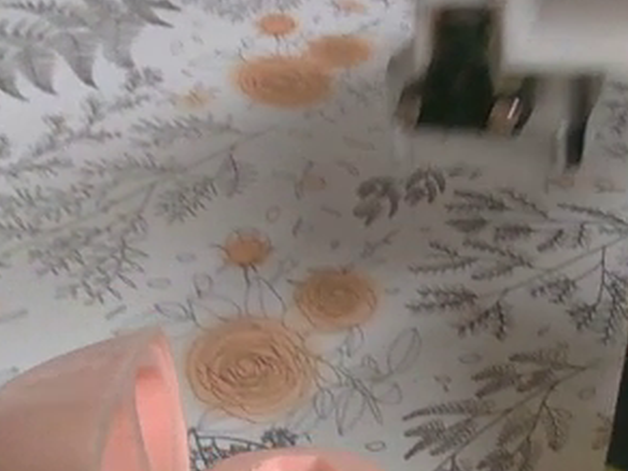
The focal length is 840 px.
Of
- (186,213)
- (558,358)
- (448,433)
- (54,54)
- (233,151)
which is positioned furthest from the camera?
(54,54)

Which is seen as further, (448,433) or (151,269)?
(151,269)

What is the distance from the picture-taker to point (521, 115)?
6.27 inches

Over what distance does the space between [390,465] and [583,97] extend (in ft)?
0.38

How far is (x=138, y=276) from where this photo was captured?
0.28m

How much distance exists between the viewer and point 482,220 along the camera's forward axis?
320 mm

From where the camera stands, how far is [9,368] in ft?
0.81

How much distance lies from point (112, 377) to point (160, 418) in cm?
1.5

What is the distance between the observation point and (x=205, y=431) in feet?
0.77

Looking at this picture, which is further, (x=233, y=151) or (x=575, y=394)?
(x=233, y=151)

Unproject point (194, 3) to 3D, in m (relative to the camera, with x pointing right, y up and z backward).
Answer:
(-0.062, 0.119, -0.446)

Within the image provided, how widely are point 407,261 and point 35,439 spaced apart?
0.25m

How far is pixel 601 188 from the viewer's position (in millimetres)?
342

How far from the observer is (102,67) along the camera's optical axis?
15.28 inches

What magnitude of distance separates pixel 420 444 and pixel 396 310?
54mm

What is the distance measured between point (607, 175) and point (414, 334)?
130 millimetres

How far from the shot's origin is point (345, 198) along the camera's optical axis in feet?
1.06

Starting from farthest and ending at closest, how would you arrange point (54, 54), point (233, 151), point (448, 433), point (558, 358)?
point (54, 54), point (233, 151), point (558, 358), point (448, 433)

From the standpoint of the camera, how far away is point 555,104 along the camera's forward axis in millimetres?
160

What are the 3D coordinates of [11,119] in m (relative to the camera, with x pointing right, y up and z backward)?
(-0.126, 0.048, -0.351)

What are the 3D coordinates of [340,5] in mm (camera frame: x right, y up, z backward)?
(14, 120, -455)

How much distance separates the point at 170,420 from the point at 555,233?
0.26 metres

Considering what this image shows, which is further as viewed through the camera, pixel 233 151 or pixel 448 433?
pixel 233 151
